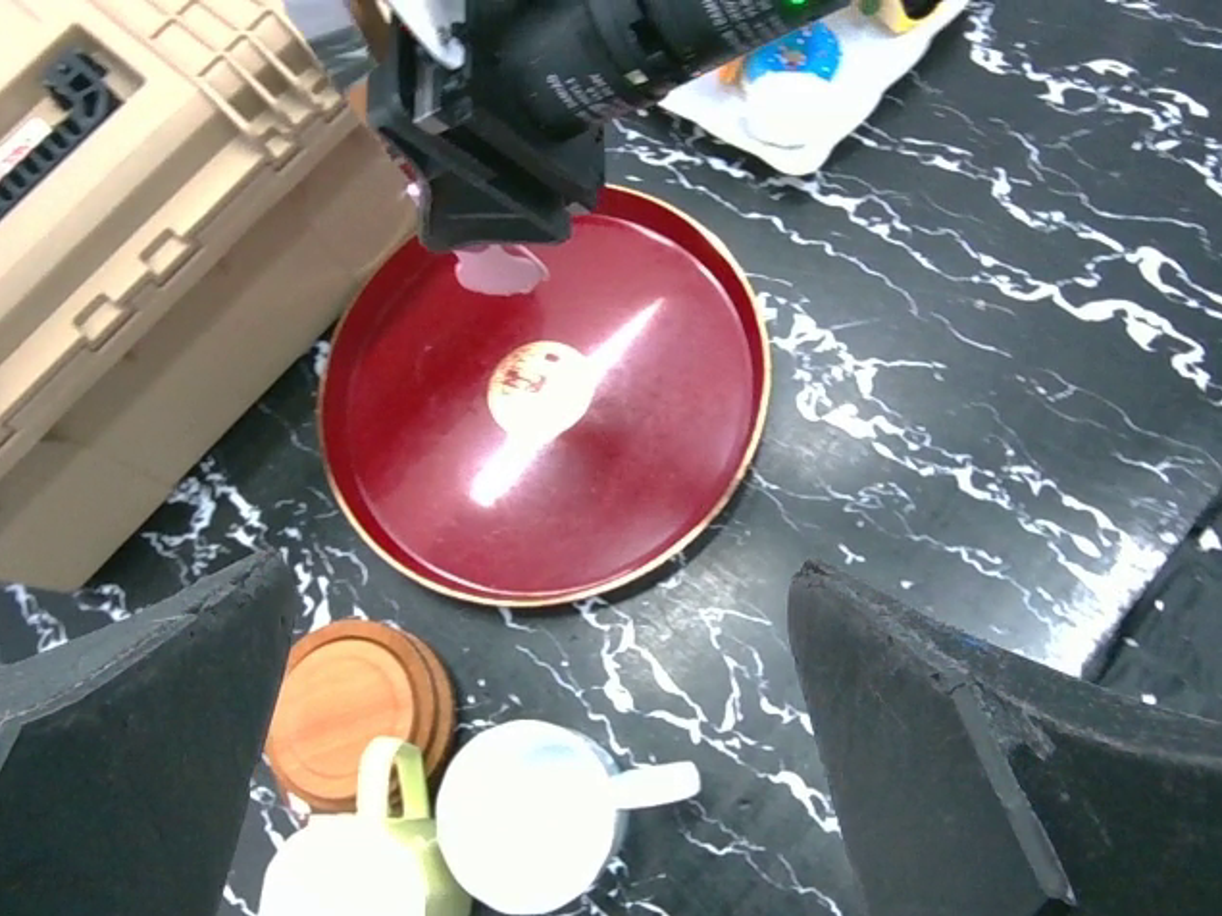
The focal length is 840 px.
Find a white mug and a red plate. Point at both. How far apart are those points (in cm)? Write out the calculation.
White mug: at (534, 803), depth: about 39.8 cm
Red plate: at (545, 414), depth: about 55.9 cm
Offset in the image plane: about 19.7 cm
Depth offset = 55.9 - 39.8 = 16.1 cm
Total distance = sqrt(offset in the image plane^2 + depth offset^2) = sqrt(19.7^2 + 16.1^2) = 25.4 cm
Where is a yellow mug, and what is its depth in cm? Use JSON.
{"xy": [358, 870], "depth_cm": 38.2}
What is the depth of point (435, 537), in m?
0.55
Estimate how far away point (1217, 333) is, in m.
0.48
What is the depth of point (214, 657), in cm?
11.5
